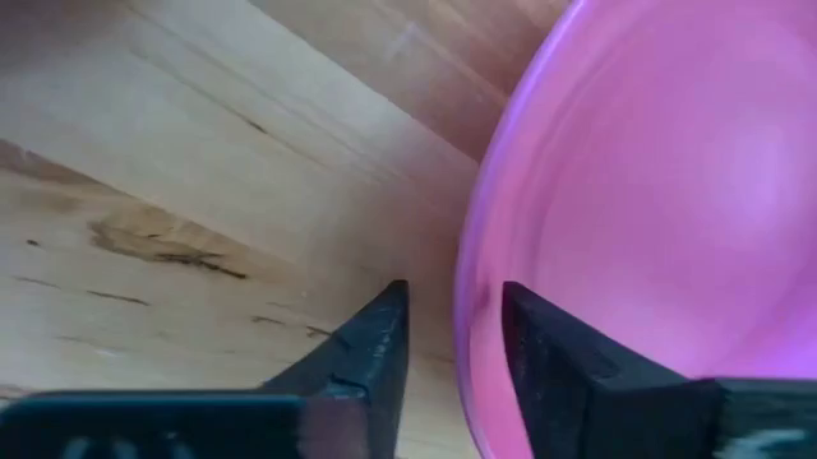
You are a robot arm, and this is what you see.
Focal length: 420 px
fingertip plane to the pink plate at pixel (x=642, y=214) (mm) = 22
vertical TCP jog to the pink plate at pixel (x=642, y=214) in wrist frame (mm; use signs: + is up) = 17
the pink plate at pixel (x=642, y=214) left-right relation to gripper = right
